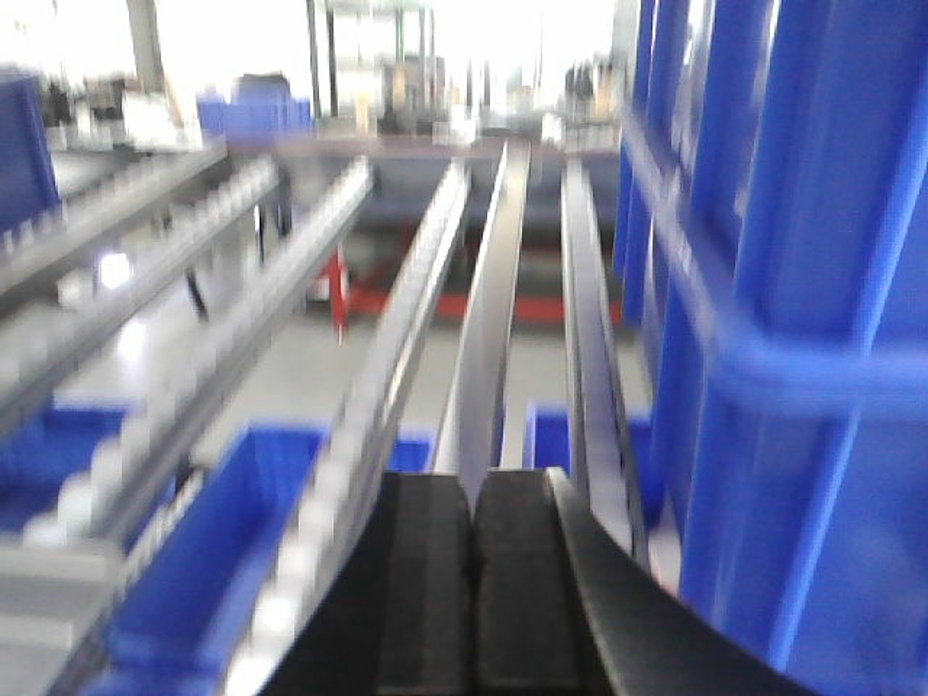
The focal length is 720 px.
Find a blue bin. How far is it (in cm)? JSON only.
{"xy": [26, 177], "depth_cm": 84.1}
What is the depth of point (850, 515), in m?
0.269
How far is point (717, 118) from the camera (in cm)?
36.1
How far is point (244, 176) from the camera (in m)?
1.067
